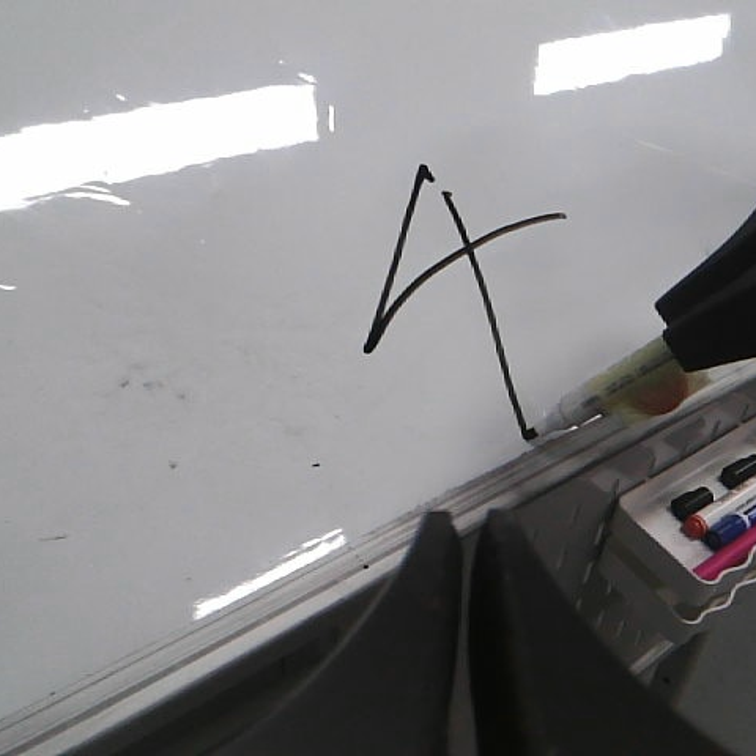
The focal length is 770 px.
- 50 cm forward along the gripper axis — would that still leave it short of the whiteboard located at (192, 169)? Answer yes or no.
= no
- Please state the horizontal and vertical adjustment that aligns the gripper's axis with the whiteboard located at (192, 169). (Unit: centimeters)
= 10.8 left and 2.9 up
